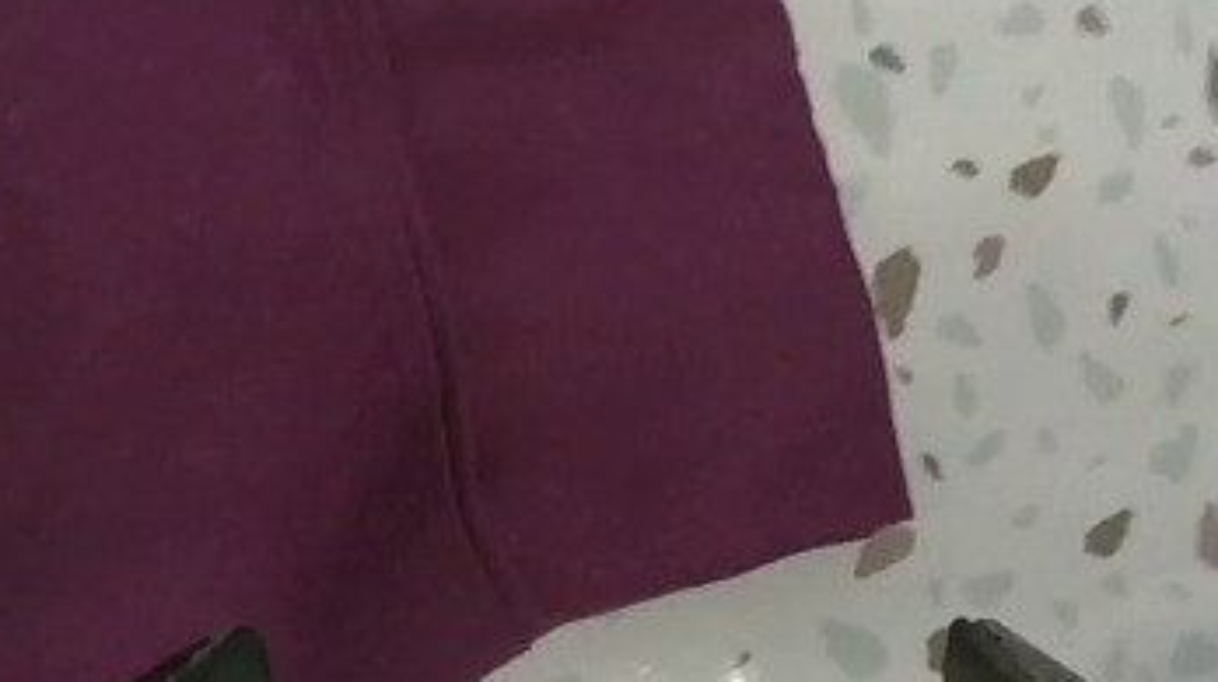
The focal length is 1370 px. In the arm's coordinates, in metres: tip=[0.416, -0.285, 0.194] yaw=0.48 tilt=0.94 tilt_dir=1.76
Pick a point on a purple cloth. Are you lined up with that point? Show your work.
Purple cloth: pixel (183, 145)
Where the gripper would land if it went straight down: (374, 562)
Gap right in the picture ≈ -0.039 m
Gap up in the picture ≈ 0.083 m
Picture right, in the arm's axes = (cos(yaw), sin(yaw)) = (cos(0.48), sin(0.48)) = (0.887, 0.462)
Picture up, in the arm's axes = (-sin(yaw), cos(yaw)) = (-0.462, 0.887)
Move = gap right * picture right + gap up * picture up = -0.039 * (0.887, 0.462) + 0.083 * (-0.462, 0.887) = (-0.073, 0.056) m
New position = tip + move = (0.416, -0.285) + (-0.073, 0.056) = (0.343, -0.229) m
Length of the move = sqrt((-0.073)^2 + 0.056^2) = 0.092 m
Lined up (within 0.02 m)? 0.092 >= 0.02, so no
